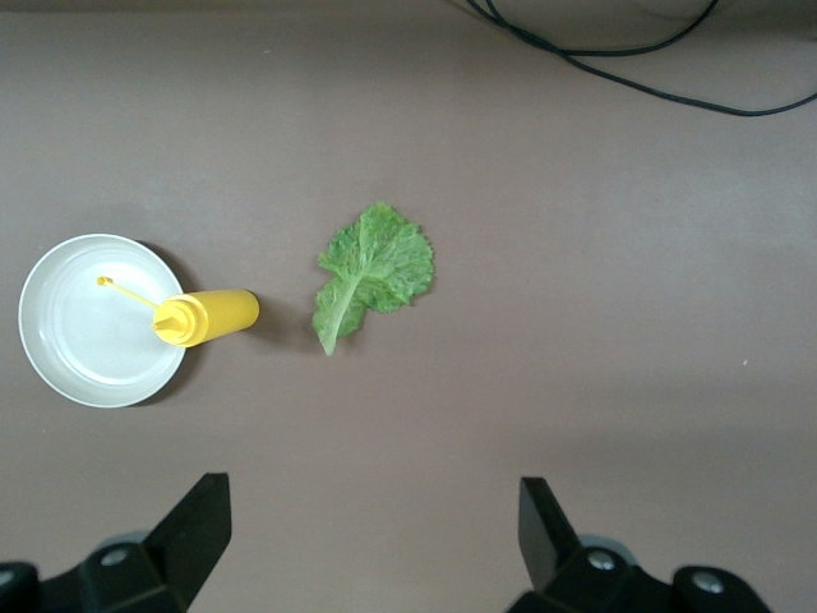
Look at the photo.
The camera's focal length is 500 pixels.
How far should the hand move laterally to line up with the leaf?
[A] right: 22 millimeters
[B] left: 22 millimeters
[B] left: 22 millimeters
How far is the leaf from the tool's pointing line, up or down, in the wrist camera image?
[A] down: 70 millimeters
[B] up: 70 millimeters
[B] up: 70 millimeters
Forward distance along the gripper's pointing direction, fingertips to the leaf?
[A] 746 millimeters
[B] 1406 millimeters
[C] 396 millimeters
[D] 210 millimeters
[C] 396 millimeters
